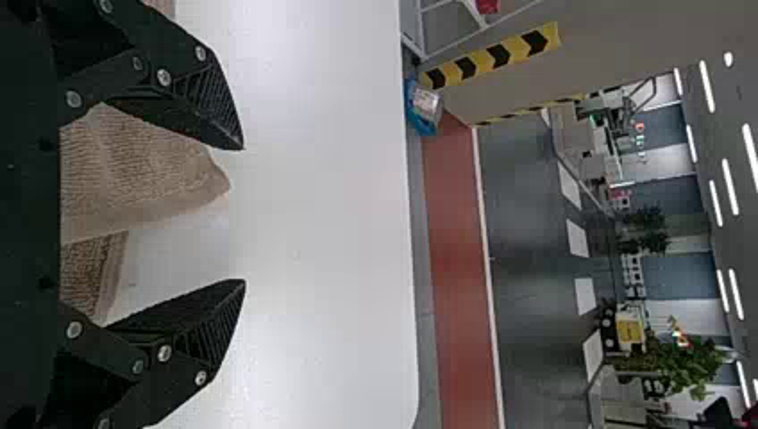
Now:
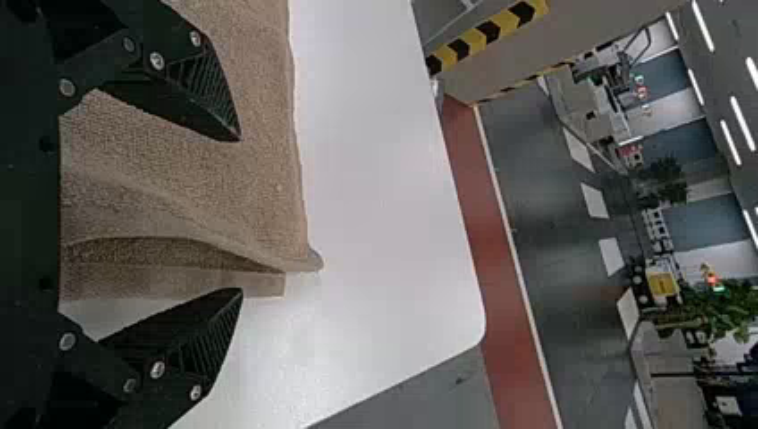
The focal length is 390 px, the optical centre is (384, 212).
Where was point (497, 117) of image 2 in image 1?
[494, 141]
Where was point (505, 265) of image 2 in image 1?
[477, 293]
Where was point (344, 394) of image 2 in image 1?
out of view
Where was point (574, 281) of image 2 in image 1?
[544, 317]
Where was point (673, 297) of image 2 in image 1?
[638, 345]
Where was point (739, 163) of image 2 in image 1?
[720, 224]
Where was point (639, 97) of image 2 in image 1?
[636, 144]
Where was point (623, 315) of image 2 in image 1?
[586, 357]
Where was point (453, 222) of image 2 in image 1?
[397, 276]
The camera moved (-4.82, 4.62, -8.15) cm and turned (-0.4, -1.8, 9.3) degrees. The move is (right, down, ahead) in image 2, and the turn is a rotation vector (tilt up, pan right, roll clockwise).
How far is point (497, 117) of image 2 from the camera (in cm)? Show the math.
In image 1: (494, 141)
Lens distortion: small
Without the rotation = (494, 141) rotated by (0.4, 1.8, -9.3) degrees = (494, 120)
Parallax in x = 494 - 497 = -3 px, too small to triangulate
Depth ≈ 364.0 cm
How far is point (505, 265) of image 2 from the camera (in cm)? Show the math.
In image 1: (477, 293)
Lens distortion: small
Without the rotation = (477, 293) rotated by (0.4, 1.8, -9.3) degrees = (502, 274)
Parallax in y = 274 - 265 = 9 px, too small to triangulate
Depth ≈ 275.0 cm
